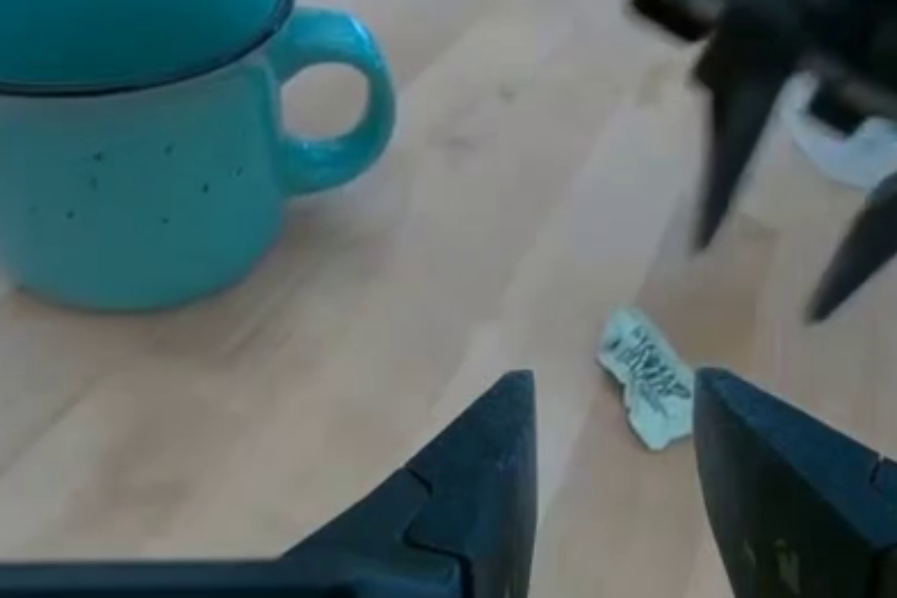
[request] To slide the mug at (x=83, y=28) away from the centre of the photo, which side of it should you push on, left or right?
[reply] right
[request] If you rotated the image a full 360 degrees, which side of the mug would the handle be on, right or left?
[reply] right
